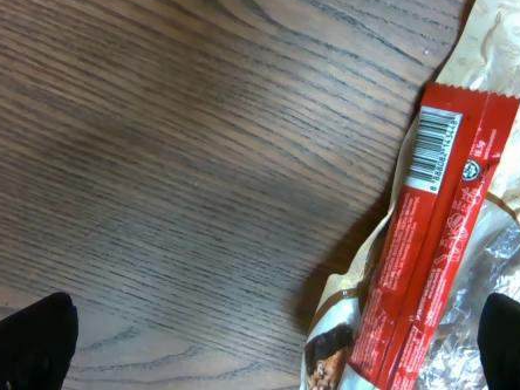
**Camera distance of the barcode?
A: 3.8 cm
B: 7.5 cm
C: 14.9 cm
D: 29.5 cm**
C: 14.9 cm

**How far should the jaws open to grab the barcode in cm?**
1.3 cm

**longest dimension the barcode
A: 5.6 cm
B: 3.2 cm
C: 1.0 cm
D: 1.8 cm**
B: 3.2 cm

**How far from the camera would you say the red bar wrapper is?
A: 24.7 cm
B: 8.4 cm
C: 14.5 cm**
C: 14.5 cm

